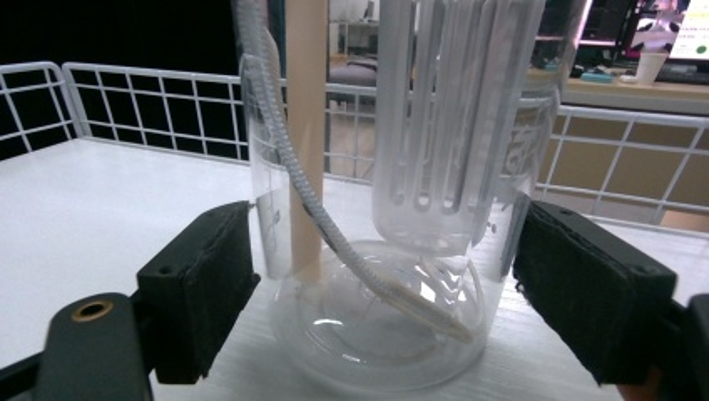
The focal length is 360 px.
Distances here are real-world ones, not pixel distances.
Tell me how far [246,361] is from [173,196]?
116 millimetres

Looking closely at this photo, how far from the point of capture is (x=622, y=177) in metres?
1.374

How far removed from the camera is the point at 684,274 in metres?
0.145

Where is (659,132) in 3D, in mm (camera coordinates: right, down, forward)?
(1085, -239, 1280)

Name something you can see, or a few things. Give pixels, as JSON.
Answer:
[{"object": "clear tumbler", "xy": [393, 208]}]

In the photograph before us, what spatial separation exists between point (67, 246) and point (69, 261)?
0.040 ft

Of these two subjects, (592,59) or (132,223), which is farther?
(592,59)

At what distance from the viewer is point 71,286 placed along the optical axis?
0.125 metres

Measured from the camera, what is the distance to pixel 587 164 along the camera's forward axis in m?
1.394

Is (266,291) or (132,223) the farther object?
(132,223)

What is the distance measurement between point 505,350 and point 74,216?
187mm

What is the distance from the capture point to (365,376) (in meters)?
0.095

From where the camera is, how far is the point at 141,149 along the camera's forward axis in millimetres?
246

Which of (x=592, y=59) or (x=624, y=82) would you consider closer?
(x=624, y=82)

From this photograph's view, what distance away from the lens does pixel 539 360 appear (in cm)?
10.4

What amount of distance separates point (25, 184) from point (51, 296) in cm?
11.3

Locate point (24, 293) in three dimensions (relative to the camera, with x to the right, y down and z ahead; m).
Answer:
(-0.111, 0.031, 0.122)

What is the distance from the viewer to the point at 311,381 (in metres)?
0.096
